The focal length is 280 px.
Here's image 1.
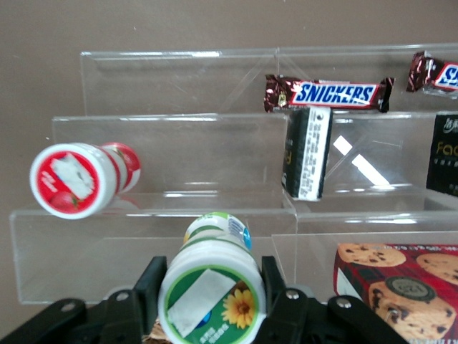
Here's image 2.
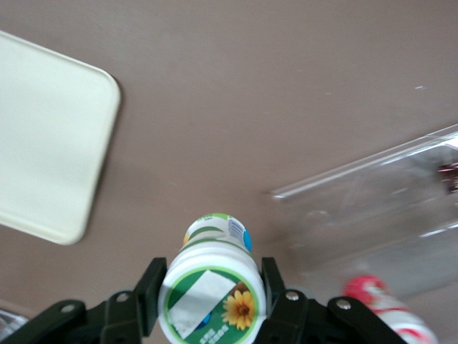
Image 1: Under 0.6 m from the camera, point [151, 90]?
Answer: Yes.
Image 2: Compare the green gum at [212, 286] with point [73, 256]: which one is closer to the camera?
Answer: green gum at [212, 286]
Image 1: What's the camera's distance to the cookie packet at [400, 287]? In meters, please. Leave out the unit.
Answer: 0.157
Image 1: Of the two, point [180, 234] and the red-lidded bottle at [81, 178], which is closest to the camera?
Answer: red-lidded bottle at [81, 178]
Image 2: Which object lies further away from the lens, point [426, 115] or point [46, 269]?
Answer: point [46, 269]
